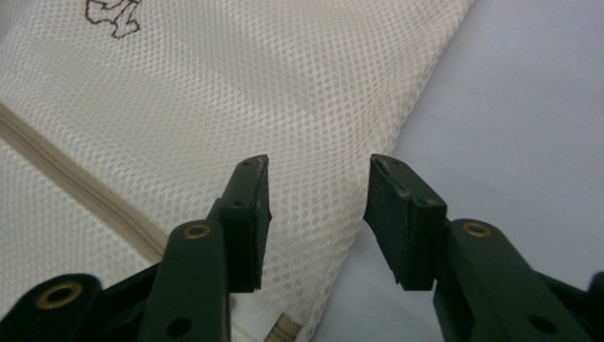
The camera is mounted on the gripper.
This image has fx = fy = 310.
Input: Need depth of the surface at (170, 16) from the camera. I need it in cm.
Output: approximately 19.5 cm
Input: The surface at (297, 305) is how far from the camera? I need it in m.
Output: approximately 0.101 m
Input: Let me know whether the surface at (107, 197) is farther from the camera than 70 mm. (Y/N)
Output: Y
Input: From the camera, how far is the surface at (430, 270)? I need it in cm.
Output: approximately 7.5 cm
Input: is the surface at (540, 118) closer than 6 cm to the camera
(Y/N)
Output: N
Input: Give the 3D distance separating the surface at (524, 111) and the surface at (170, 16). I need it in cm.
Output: approximately 20.7 cm
